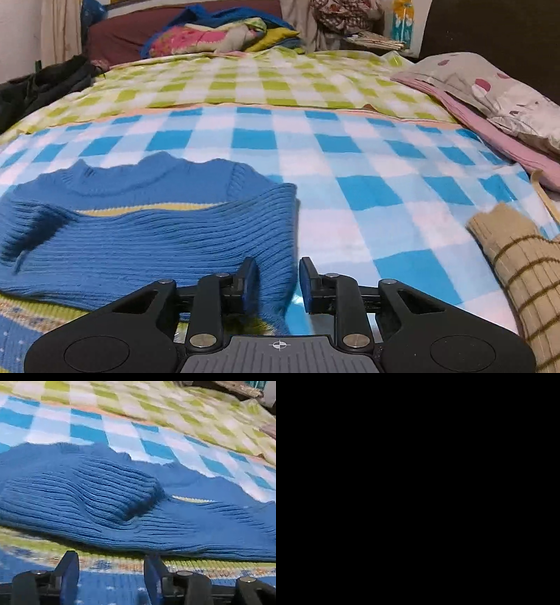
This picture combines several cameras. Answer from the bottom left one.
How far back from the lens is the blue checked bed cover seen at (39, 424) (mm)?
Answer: 387 mm
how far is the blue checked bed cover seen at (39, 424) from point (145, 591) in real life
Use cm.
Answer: 29.7 cm
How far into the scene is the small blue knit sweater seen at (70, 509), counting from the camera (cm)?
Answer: 20.1 cm
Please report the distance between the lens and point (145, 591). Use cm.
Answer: 18.4 cm
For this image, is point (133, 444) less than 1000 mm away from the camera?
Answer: yes
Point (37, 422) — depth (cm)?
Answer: 38.7 cm
